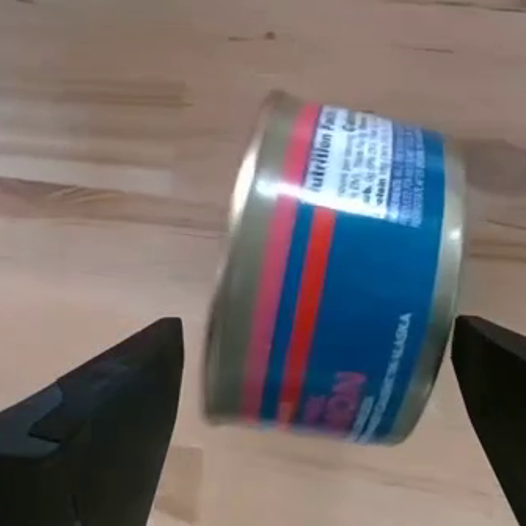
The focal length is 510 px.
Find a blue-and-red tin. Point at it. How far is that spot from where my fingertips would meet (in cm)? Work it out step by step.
Where the fingertips would meet: pixel (325, 336), depth ≈ 10.9 cm
Blue-and-red tin: pixel (333, 264), depth ≈ 9.1 cm
Ahead = object depth - fingertip depth = 9.1 - 10.9 = -1.8 cm
Right of the fingertips ≈ 0.0 cm
Down from the fingertips ≈ -1.6 cm
Straight-line distance = √(ahead² + right² + down²) = √((-1.8)² + 0.0² + (-1.6)²) = 2.4 cm
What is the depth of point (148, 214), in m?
0.184
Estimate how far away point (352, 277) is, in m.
0.091
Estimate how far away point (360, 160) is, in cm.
9.8
